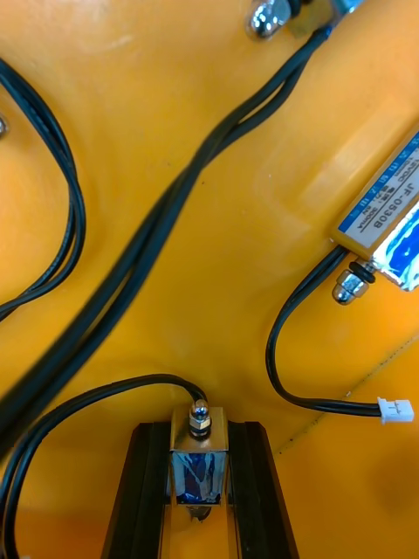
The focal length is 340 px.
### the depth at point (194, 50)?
55 millimeters

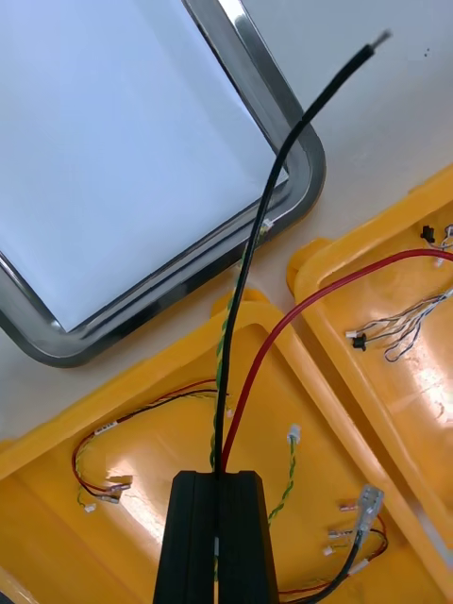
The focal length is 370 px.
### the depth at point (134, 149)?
263 millimeters

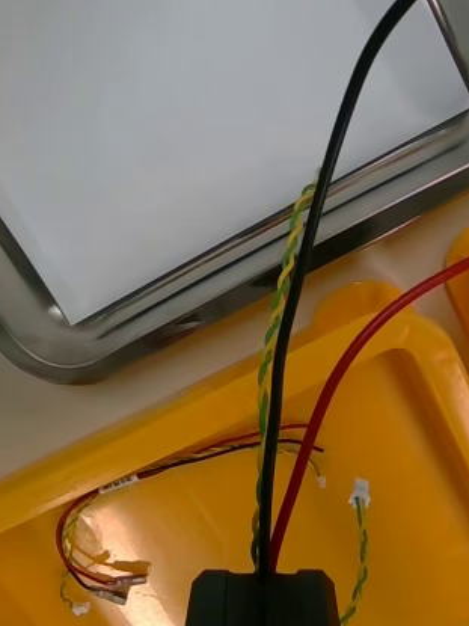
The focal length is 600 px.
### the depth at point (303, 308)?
289 millimeters

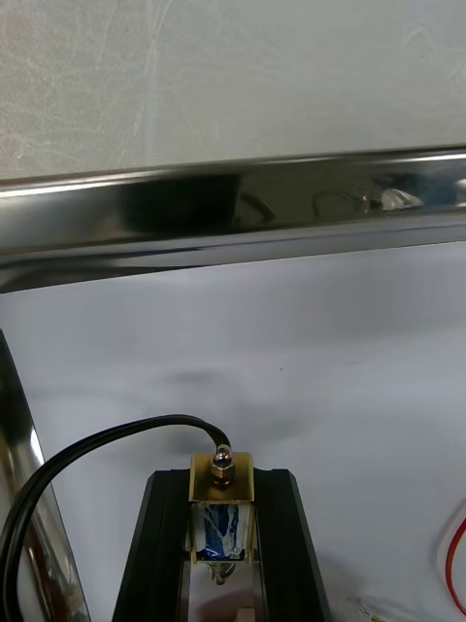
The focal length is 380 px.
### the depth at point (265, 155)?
93 millimeters

